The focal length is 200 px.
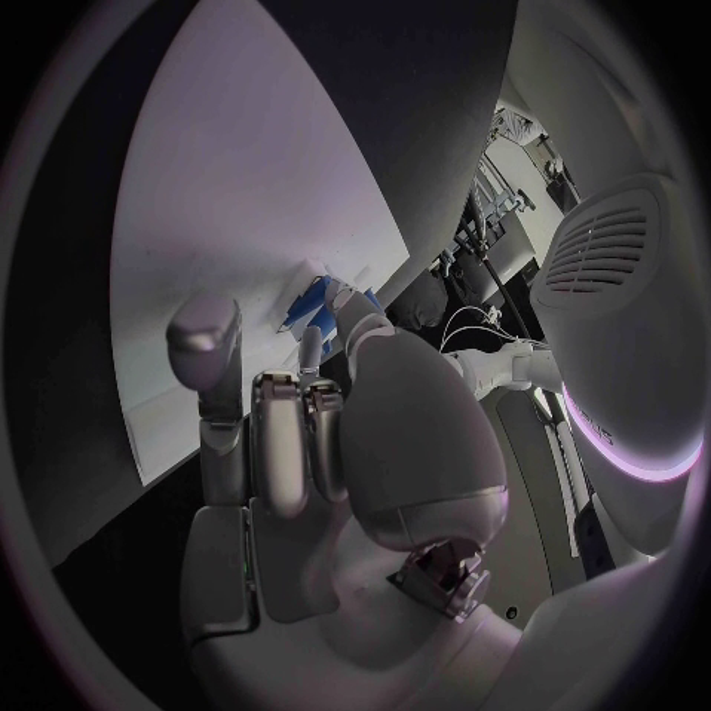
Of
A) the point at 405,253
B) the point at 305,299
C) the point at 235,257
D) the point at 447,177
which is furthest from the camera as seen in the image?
the point at 405,253

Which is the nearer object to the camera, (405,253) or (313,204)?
(313,204)

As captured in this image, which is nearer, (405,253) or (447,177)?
(447,177)

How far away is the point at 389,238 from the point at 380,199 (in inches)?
3.12

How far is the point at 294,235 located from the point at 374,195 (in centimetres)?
6.5

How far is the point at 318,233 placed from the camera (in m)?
0.12

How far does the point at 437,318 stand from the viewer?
4.278 ft

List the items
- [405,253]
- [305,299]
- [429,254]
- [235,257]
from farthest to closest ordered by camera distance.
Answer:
[429,254] > [405,253] > [305,299] > [235,257]

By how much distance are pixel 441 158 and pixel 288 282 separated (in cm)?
16.5

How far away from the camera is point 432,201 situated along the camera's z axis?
21.5cm

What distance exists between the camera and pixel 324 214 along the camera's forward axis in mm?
106

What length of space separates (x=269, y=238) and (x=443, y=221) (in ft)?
1.19

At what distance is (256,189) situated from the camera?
6.2cm

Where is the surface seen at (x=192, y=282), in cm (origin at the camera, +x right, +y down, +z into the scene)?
(-7.3, -2.6, 7.0)

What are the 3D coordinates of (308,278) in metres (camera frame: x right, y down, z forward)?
(-0.033, -0.044, 0.135)

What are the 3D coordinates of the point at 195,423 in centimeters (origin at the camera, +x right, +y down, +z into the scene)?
(-19.0, 6.5, 18.6)

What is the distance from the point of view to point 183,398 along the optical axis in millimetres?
130

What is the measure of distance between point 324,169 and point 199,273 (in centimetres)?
6.9

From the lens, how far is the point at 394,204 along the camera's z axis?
0.515 ft

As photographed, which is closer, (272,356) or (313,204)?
(313,204)

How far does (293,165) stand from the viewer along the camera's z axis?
2.58 inches

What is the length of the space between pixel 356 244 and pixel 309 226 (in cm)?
7.0

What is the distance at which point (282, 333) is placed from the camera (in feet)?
0.67
